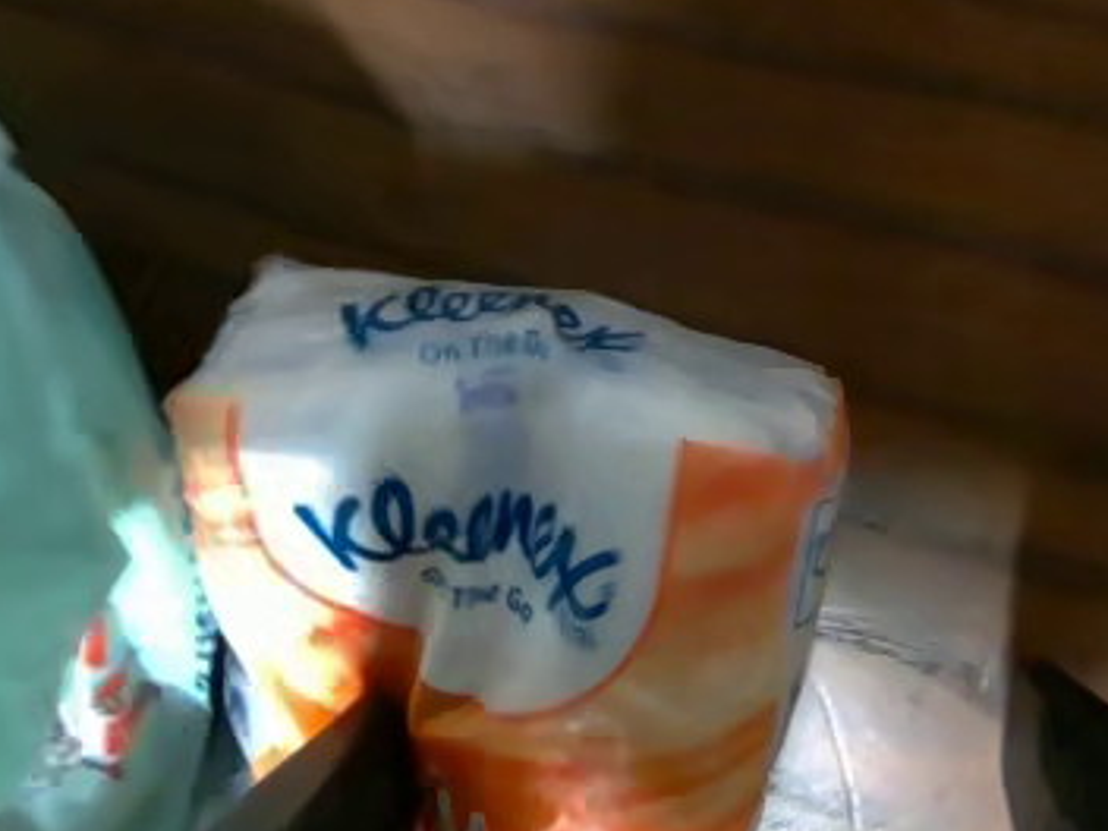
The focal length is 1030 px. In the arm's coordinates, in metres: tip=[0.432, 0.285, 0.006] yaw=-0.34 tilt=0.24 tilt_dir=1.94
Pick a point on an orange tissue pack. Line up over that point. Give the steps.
Orange tissue pack: at (530, 587)
Spot straight below the gripper: (674, 767)
Offset right in the picture ≈ -0.009 m
Offset up in the picture ≈ 0.022 m
Picture right, in the arm's axes = (cos(yaw), sin(yaw)) = (cos(-0.34), sin(-0.34)) = (0.943, -0.333)
Picture up, in the arm's axes = (-sin(yaw), cos(yaw)) = (0.333, 0.943)
Move = offset right · picture right + offset up · picture up = -0.009 · (0.943, -0.333) + 0.022 · (0.333, 0.943) = (-0.001, 0.024) m
New position = tip + move = (0.432, 0.285) + (-0.001, 0.024) = (0.431, 0.309) m
Length of the move = √((-0.001)² + 0.024²) = 0.024 m
Lined up before the move (within 0.02 m)? 0.024 ≥ 0.02, so no
